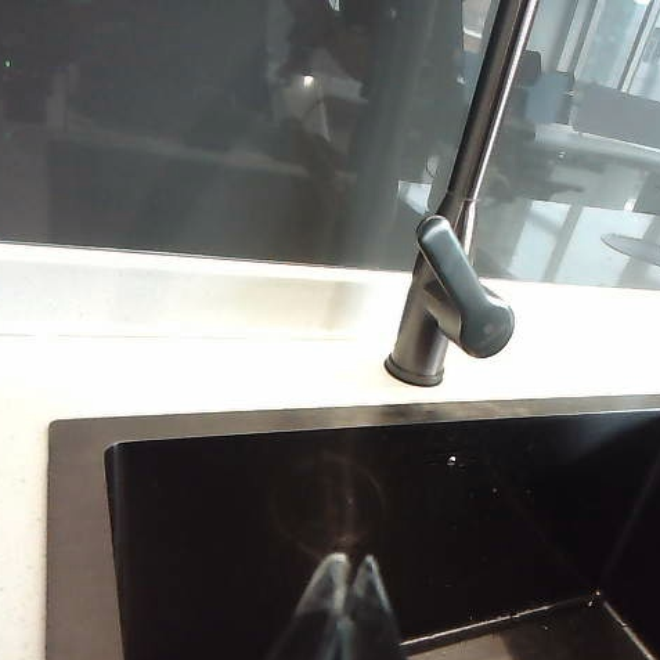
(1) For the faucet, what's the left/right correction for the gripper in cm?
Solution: Right: 3.0 cm.
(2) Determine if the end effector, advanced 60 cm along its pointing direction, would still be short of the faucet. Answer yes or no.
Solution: No.
